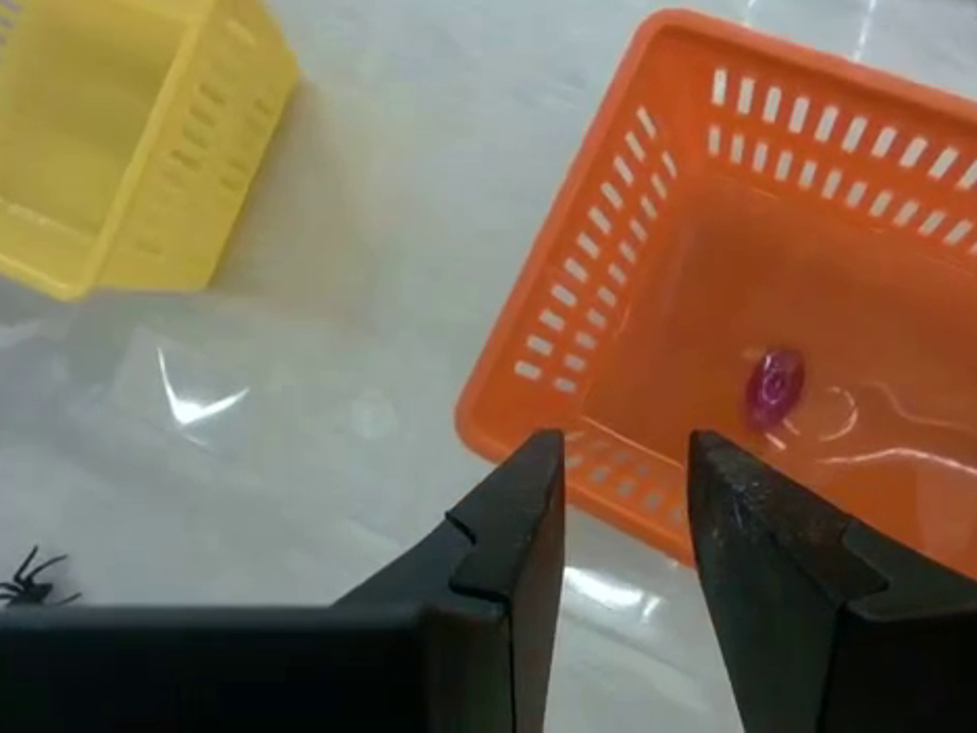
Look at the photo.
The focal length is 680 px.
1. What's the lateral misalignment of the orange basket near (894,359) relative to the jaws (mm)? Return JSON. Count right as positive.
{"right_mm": 80}
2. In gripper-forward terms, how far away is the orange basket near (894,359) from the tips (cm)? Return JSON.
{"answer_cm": 8.3}
